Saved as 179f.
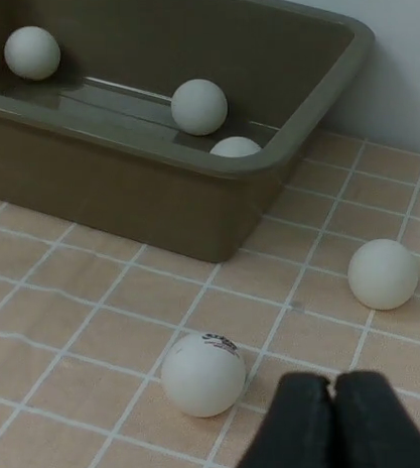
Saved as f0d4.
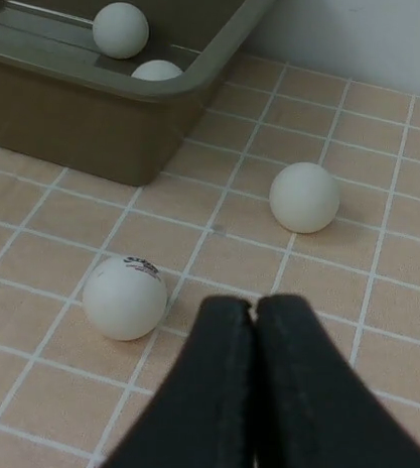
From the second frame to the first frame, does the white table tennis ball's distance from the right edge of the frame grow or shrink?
shrink
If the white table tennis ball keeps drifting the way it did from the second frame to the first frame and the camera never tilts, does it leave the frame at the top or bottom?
bottom
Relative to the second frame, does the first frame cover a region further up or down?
up
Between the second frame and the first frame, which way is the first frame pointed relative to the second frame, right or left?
left
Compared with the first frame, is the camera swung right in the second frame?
yes
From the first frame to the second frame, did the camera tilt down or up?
down
